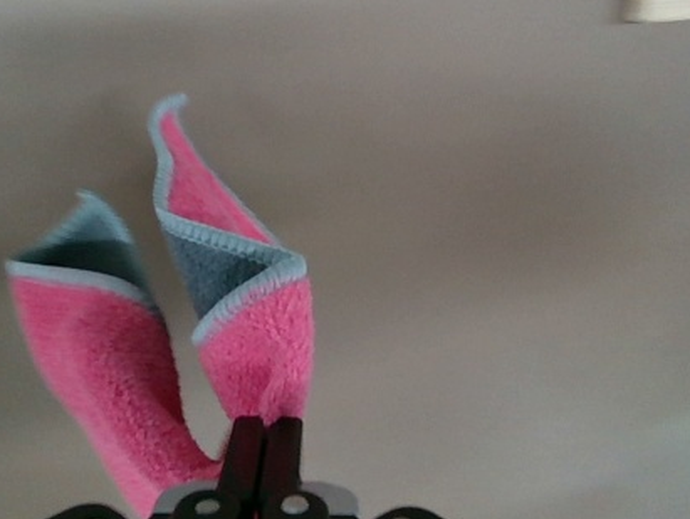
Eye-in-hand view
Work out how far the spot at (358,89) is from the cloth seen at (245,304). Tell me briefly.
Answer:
Somewhere around 11.8 inches.
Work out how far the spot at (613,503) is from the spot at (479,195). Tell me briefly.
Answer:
Somewhere around 17.2 inches.
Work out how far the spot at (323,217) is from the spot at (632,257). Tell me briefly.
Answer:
Somewhere around 11.6 inches.
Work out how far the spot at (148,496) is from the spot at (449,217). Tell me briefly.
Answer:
Somewhere around 14.2 inches.
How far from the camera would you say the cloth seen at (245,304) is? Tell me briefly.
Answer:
Approximately 6.3 inches.
